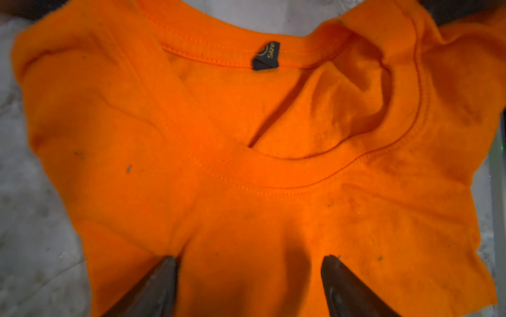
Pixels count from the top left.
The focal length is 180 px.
You're looking through the wrist camera. How would you move to aim straight at the orange t-shirt at (234,168) (meters)?
left by 0.009, up by 0.041
For this image, determine the depth of the orange t-shirt at (234,168). (Unit: meters)
0.098
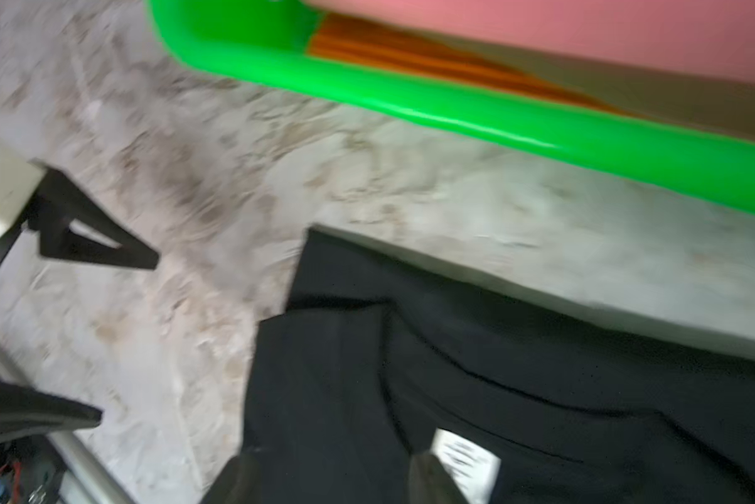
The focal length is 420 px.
For this image, determine the depth of the black t-shirt at (688,475). (Unit: meters)
0.169
